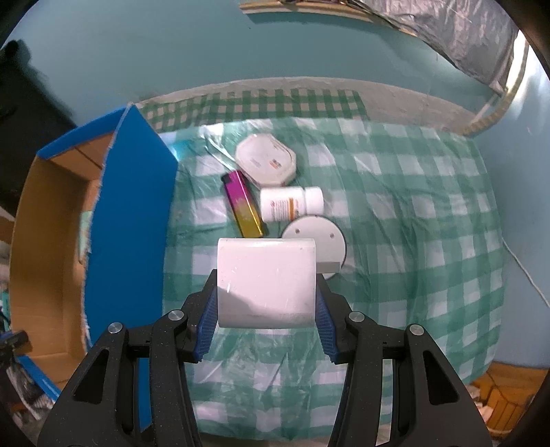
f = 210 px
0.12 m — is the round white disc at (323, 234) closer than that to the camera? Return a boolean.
False

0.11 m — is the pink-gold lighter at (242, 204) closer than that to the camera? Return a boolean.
False

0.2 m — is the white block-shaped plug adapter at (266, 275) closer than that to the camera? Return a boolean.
True

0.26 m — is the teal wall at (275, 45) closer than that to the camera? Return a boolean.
False

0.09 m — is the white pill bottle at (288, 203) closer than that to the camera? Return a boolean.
False

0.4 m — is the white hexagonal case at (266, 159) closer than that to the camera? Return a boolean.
True

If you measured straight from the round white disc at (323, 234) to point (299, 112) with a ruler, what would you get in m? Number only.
0.635

